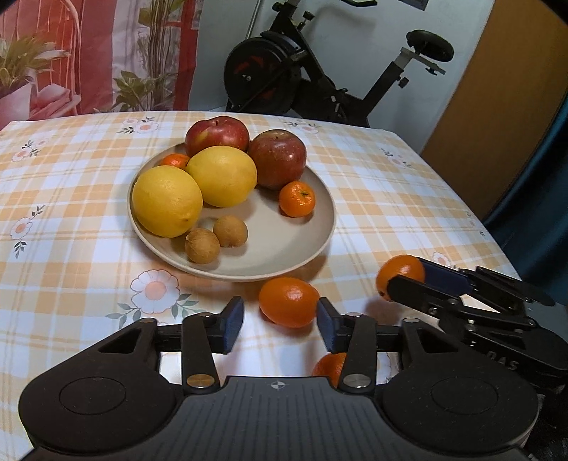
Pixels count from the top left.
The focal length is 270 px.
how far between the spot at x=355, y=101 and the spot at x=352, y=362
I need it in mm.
About 1156 mm.
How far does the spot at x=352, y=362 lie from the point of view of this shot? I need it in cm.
About 7.0 cm.
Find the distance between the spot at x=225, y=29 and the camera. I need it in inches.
About 44.0 in.
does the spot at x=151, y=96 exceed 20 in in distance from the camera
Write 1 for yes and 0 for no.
1
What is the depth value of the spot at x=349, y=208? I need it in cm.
About 30.6 cm.
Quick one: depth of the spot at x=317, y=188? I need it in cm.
About 28.0 cm.
